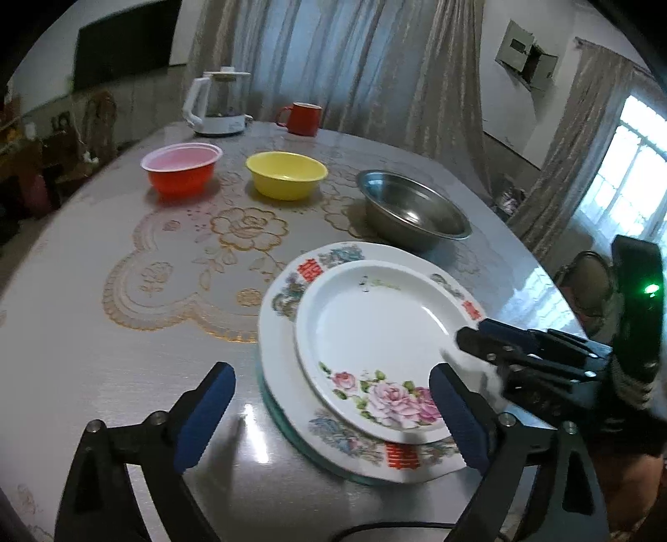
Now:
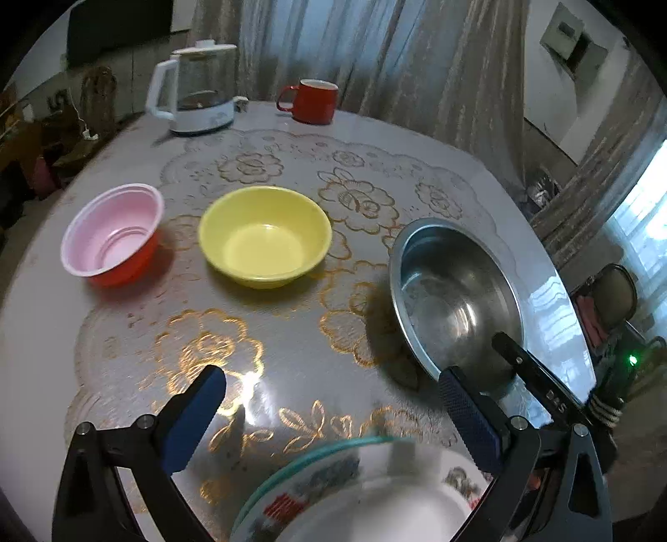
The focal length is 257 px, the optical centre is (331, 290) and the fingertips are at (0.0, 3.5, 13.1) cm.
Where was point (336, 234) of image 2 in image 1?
[328, 184]
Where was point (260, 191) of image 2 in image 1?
[279, 154]
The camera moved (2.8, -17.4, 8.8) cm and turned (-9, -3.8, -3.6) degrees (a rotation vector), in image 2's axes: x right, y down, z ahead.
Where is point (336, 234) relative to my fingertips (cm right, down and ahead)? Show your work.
Match in image 1: (328, 184)
Lens distortion: too large to triangulate
Depth by eye ≈ 28.3 cm
Right of the camera = (x - centre x) · depth / focal length = (336 - 331) · 28.3 / 257 = 0.6 cm
Down from the camera = (y - centre y) · depth / focal length = (234 - 290) · 28.3 / 257 = -6.2 cm
Offset = (right, down, depth) - fingertips = (0.6, -6.2, 28.3) - (0.0, 3.5, 13.1) = (0.6, -9.7, 15.2) cm
If I closed now, would that point be between the fingertips? no
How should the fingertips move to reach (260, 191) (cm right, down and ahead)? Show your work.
Match in image 1: (279, 154)
Lens distortion: too large to triangulate
Depth by eye ≈ 23.6 cm
Right of the camera ≈ -7.1 cm
Down from the camera ≈ -10.0 cm
Offset = (right, down, depth) - fingertips = (-7.1, -10.0, 23.6) - (0.0, 3.5, 13.1) = (-7.1, -13.5, 10.5) cm
If I closed now, would that point be between the fingertips? no
